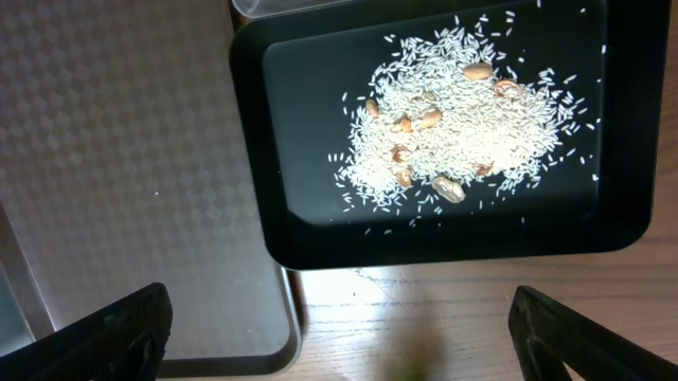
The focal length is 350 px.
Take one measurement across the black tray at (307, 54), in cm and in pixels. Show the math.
True size: about 27.7 cm
Edges: (246, 140), (658, 117)
Size in pixels = sqrt((658 - 246)^2 + (140 - 117)^2) = 413 px
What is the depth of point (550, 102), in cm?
25.1
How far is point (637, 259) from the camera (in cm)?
27.5
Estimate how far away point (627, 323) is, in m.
0.290
